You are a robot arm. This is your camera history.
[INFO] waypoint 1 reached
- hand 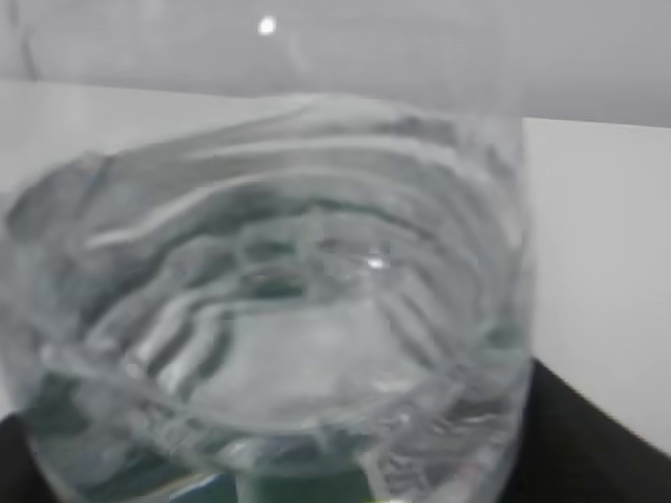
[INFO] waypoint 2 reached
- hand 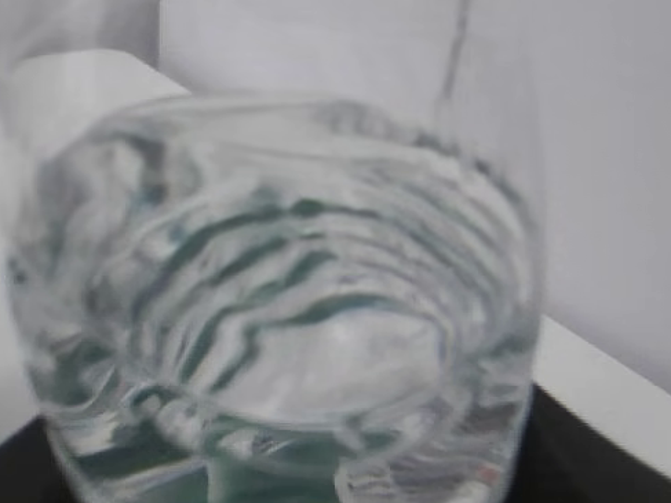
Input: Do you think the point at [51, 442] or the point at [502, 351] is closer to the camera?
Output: the point at [51, 442]
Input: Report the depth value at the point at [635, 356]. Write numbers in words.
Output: fifteen inches
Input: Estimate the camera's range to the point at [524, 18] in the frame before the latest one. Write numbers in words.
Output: twelve inches
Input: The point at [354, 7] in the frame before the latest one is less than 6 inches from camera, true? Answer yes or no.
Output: no
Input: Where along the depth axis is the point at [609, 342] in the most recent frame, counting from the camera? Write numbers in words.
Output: fifteen inches
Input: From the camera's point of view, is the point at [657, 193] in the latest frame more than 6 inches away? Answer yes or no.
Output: yes
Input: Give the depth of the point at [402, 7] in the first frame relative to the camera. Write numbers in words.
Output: thirteen inches
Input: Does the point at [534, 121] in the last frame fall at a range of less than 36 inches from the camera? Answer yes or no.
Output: yes
